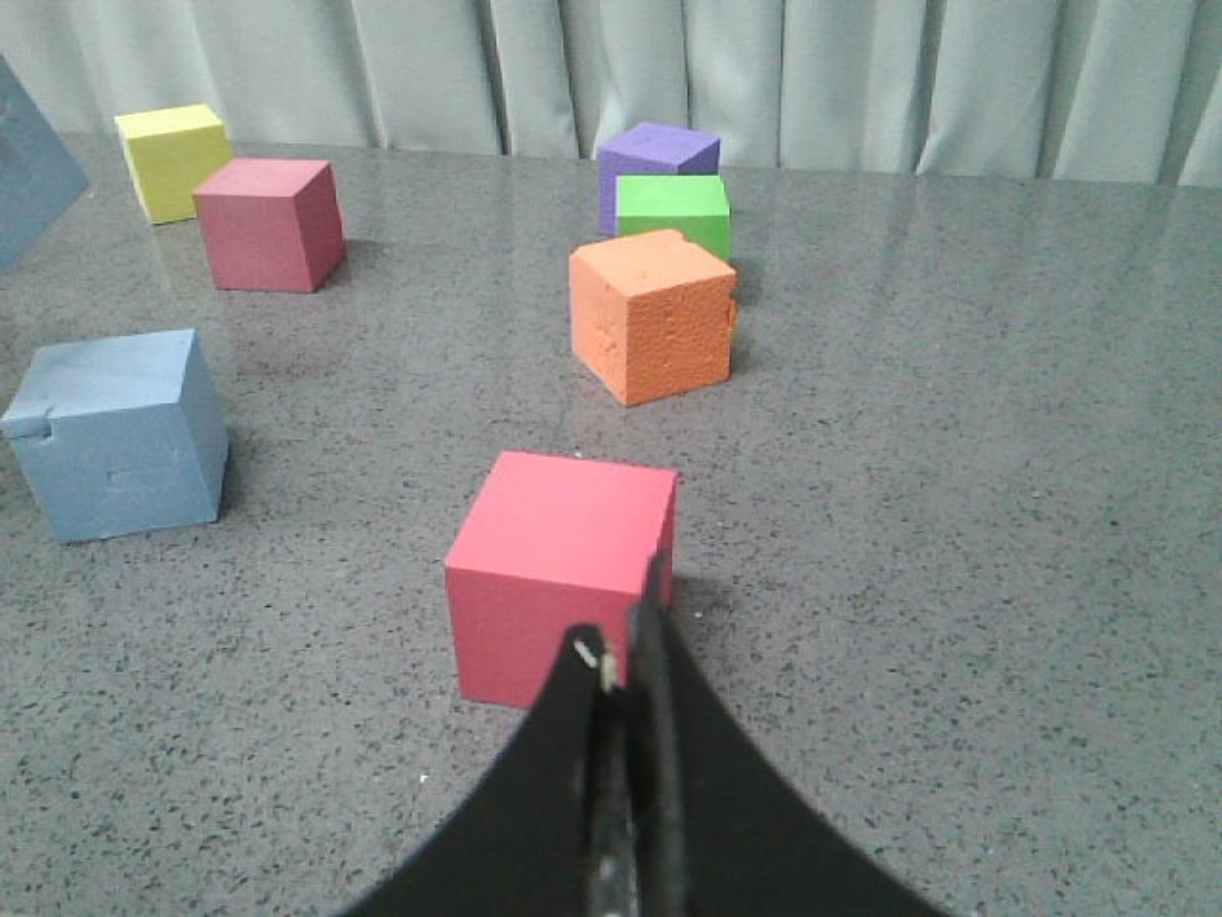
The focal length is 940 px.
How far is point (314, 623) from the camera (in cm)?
34.3
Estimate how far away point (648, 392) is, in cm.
46.2
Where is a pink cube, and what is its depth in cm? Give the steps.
Pixel: (270, 211)
Endpoints: (201, 225), (340, 225)
Apparent size = 340 − 201 = 139 px
Physical size ≈ 8.2 cm
Distance from the camera = focal length × physical size / apparent size = 940 × 8.2 / 139 = 55.5 cm
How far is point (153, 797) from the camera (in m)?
0.28
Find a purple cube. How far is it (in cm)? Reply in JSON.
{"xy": [652, 148], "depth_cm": 59.9}
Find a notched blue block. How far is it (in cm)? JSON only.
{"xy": [44, 180], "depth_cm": 36.9}
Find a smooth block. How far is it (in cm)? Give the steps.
Pixel: (111, 421)
Endpoints: (99, 341), (130, 532)
Apparent size = √((130 − 99)² + (532 − 341)²) = 193 px
Physical size ≈ 8.0 cm
Distance from the camera = focal length × physical size / apparent size = 940 × 8.0 / 193 = 39.0 cm
